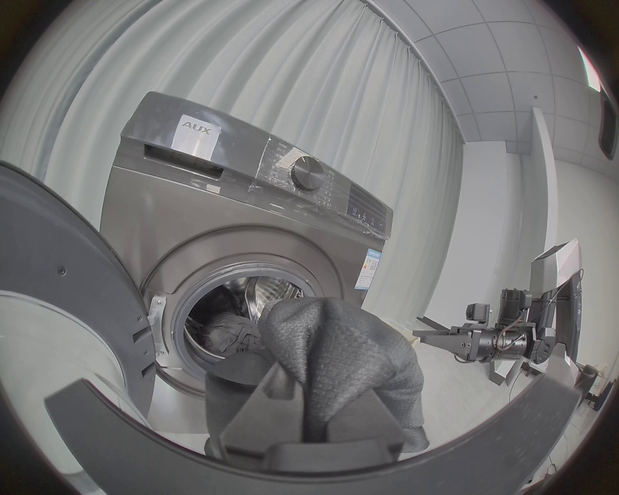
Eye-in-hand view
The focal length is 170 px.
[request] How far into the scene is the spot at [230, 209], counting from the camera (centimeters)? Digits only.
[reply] 22.9
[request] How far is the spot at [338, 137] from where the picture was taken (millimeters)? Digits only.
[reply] 777
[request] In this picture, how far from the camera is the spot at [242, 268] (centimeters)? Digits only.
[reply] 26.4
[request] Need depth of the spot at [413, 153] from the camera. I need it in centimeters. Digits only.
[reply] 109.2
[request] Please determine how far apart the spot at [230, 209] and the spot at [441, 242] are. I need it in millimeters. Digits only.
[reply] 2329
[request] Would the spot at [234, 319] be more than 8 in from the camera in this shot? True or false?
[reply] true
